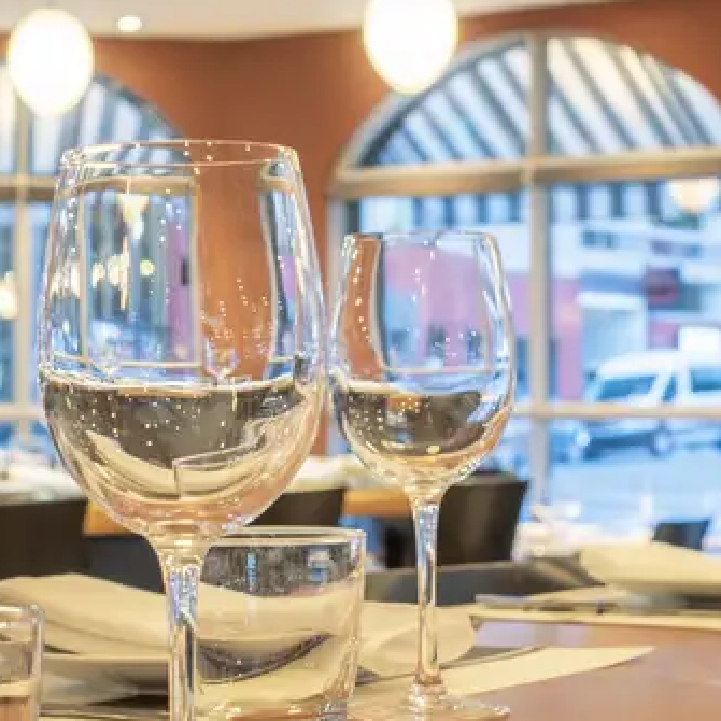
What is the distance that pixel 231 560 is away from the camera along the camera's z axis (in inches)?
40.8

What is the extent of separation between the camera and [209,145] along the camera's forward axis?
2.44ft

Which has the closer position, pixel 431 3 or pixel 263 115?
pixel 431 3

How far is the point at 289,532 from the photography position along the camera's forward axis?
3.58 feet

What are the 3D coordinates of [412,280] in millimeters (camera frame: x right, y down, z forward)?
(27, -41, 1135)

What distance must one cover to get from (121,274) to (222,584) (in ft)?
1.09

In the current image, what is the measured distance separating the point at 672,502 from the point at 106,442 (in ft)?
29.3

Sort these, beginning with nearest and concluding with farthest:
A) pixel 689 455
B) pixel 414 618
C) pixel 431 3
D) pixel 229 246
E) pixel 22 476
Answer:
pixel 229 246, pixel 414 618, pixel 22 476, pixel 431 3, pixel 689 455

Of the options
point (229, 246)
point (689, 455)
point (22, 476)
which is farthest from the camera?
point (689, 455)

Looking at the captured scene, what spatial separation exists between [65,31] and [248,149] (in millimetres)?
6192

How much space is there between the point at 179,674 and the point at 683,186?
348 inches

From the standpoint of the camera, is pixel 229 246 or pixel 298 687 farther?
pixel 298 687

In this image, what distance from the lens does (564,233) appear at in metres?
9.81

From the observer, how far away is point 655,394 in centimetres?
956

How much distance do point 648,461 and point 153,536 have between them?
352 inches

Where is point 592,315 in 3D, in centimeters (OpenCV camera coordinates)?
(104, -20, 978)

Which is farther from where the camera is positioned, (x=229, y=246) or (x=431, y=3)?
(x=431, y=3)

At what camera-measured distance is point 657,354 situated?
9584 mm

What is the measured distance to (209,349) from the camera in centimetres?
74

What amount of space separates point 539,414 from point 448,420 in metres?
8.74

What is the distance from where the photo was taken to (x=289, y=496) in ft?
11.1

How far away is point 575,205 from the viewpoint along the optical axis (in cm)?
977

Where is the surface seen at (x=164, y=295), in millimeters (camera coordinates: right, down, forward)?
(-67, -22, 739)
